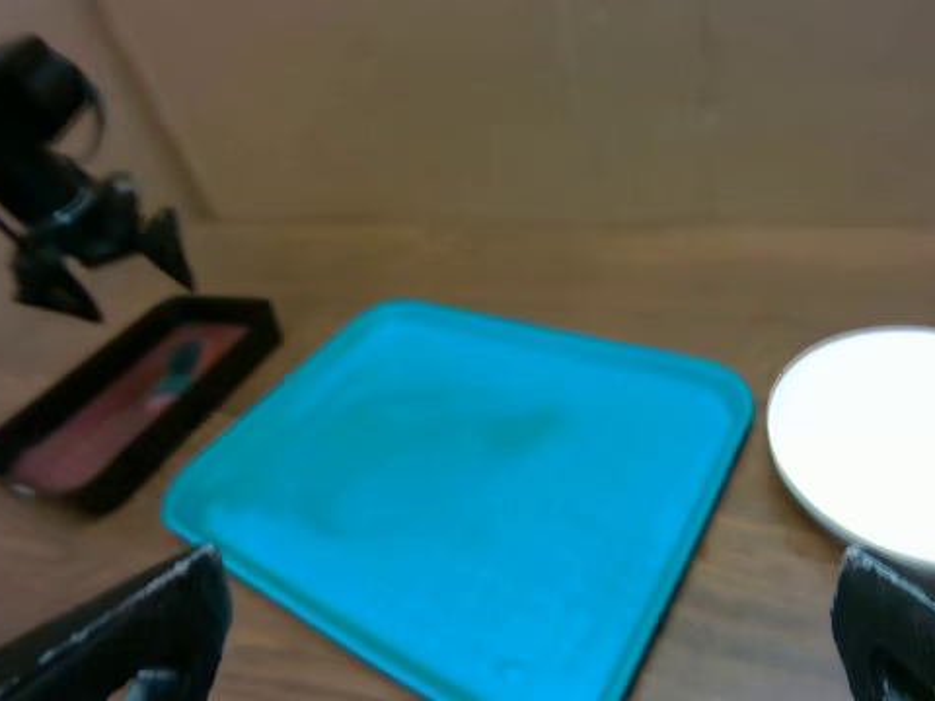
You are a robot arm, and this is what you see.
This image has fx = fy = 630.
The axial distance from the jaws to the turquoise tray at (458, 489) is 30.9 centimeters.
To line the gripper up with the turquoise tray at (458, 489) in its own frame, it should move 5.3 centimeters to the left and 21.8 centimeters down.
